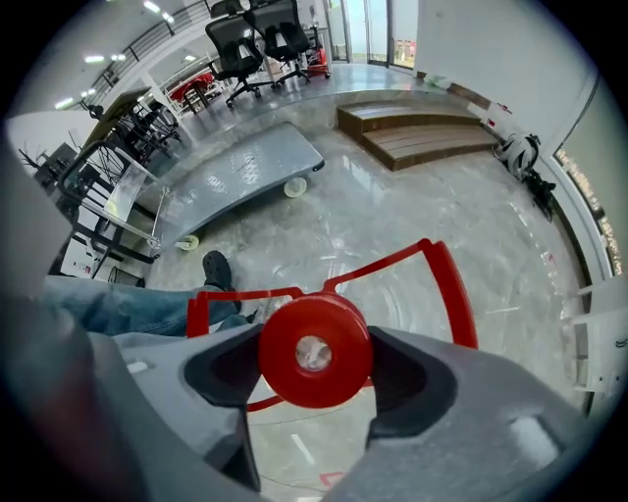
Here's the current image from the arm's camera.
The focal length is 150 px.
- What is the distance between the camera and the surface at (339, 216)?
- Roughly 27.6 inches.
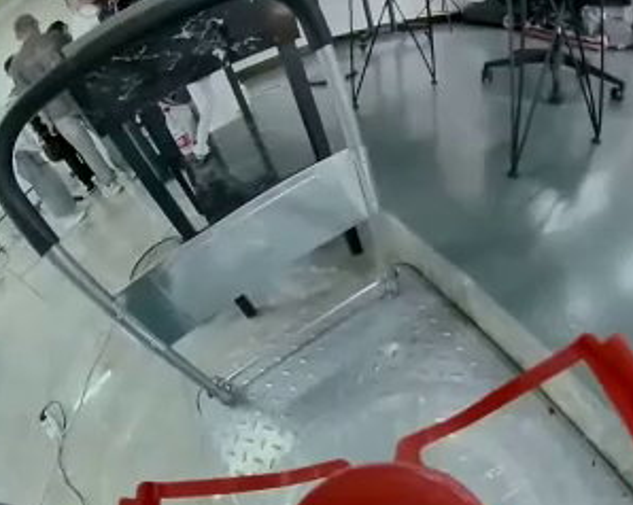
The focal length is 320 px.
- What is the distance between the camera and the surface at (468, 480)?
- Roughly 16.3 inches.
